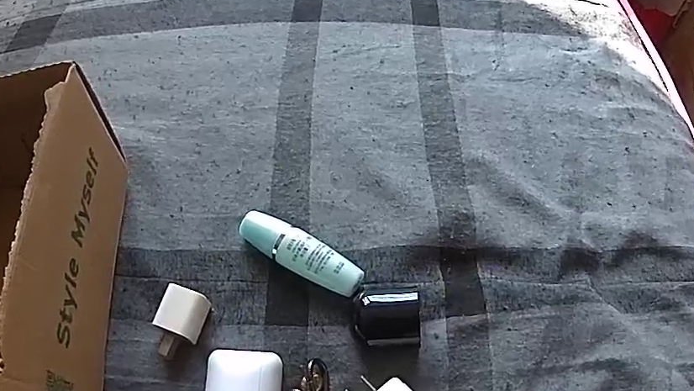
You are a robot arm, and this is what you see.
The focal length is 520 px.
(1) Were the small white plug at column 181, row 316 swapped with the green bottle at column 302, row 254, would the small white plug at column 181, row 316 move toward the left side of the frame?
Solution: No.
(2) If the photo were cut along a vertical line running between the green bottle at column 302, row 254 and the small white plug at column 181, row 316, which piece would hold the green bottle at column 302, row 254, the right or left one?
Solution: Right.
